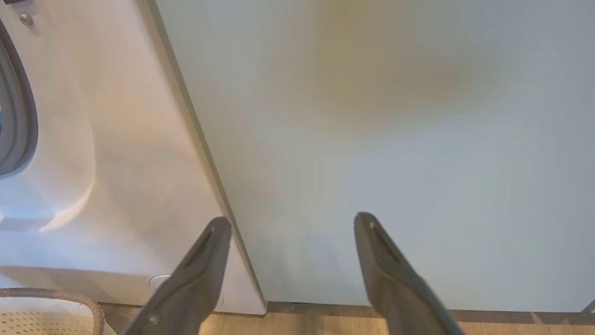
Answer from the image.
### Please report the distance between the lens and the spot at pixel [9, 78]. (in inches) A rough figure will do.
9 inches

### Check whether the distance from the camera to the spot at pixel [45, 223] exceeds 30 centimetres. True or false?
true

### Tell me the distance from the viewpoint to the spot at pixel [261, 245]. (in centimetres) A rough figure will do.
33 centimetres

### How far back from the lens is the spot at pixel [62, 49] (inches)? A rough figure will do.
9 inches

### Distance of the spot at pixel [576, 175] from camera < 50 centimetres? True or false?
true

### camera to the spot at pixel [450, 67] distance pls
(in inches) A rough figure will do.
8 inches

